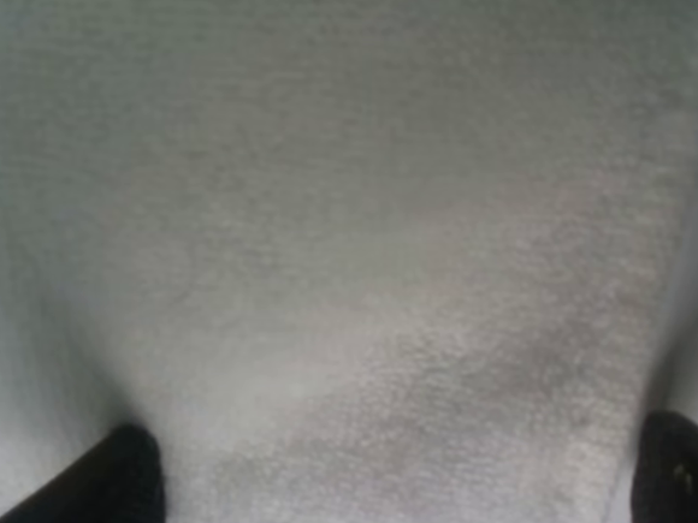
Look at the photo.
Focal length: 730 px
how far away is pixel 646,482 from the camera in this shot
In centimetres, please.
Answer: About 10.6 cm.
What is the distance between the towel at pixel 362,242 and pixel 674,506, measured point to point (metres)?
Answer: About 0.055 m.
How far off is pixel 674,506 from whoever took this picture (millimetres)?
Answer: About 98 mm.
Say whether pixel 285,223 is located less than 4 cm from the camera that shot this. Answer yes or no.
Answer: No.
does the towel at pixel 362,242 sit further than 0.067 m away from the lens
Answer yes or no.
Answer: Yes.
